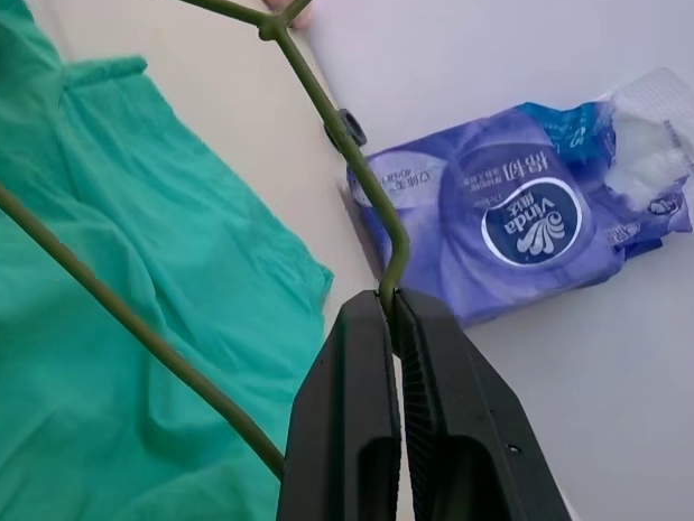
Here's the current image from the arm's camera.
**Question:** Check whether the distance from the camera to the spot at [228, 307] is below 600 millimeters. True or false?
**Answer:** true

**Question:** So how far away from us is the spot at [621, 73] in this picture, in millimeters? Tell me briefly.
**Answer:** That's 584 millimeters.

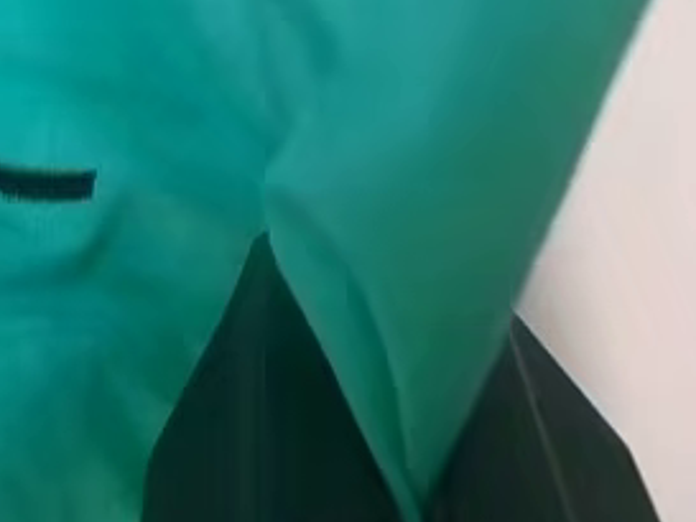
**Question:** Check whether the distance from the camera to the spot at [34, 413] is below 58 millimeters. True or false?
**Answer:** false

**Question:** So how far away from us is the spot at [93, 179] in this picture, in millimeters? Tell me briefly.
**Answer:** That's 100 millimeters.

